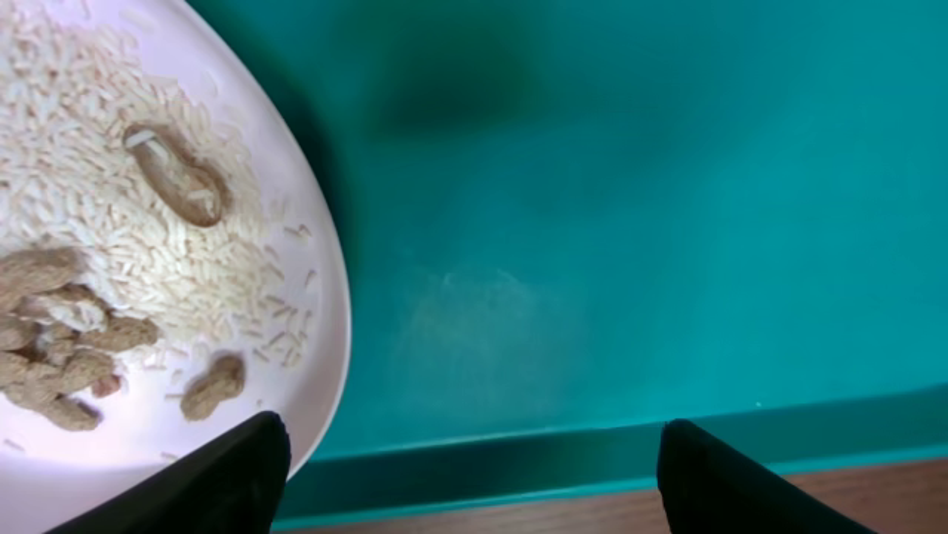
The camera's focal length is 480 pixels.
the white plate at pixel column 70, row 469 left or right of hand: Left
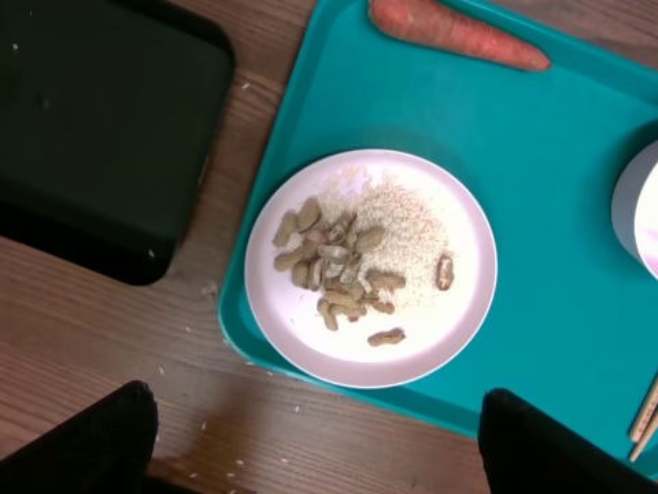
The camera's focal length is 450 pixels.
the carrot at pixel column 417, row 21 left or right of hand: Right
